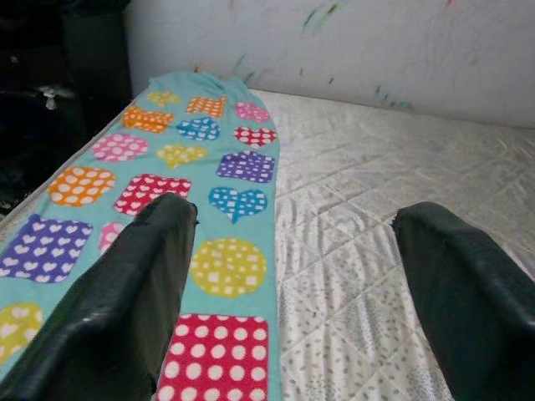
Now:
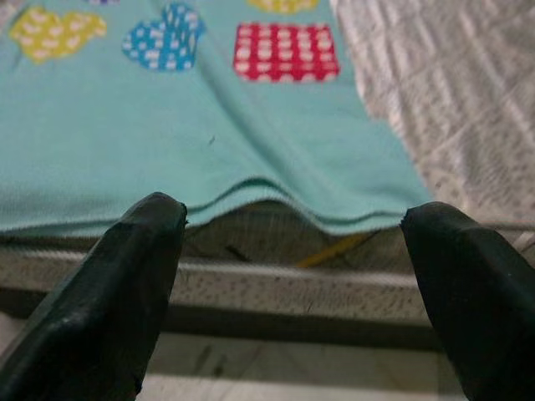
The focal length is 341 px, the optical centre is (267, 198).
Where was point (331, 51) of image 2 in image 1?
[266, 360]
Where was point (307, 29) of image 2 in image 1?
[246, 322]
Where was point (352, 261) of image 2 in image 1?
out of view
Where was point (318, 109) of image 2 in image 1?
out of view
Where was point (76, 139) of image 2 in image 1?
out of view
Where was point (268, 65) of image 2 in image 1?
[194, 390]
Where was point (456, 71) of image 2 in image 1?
[394, 390]
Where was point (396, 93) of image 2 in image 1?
out of view
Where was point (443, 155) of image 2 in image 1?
out of view
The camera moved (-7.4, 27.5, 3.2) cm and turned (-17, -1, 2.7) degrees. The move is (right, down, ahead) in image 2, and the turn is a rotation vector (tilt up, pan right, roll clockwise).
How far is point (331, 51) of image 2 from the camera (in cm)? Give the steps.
Same point in image 1: (266, 360)
Lens distortion: small
With the camera's turn undone = (266, 360) rotated by (17, 1, -2.7) degrees = (277, 248)
Disparity in y = 248 - 51 = 197 px
Pixels from centre = 248 - 198 = 50 px
Depth = (focal length * move down - pixels from centre * move ahead) / disparity = (341 * 27.5 - 50 * 3.2) / 197 = (9377.5 - 160) / 197 = 9217.5 / 197 = 46.8 cm
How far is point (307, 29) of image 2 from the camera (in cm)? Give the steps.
Same point in image 1: (246, 322)
Lens distortion: small
With the camera's turn undone = (246, 322) rotated by (17, 1, -2.7) degrees = (256, 216)
Disparity in y = 216 - 29 = 187 px
Pixels from centre = 216 - 198 = 18 px
Depth = (focal length * move down - pixels from centre * move ahead) / disparity = (341 * 27.5 - 18 * 3.2) / 187 = (9377.5 - 57.6) / 187 = 9319.9 / 187 = 49.8 cm
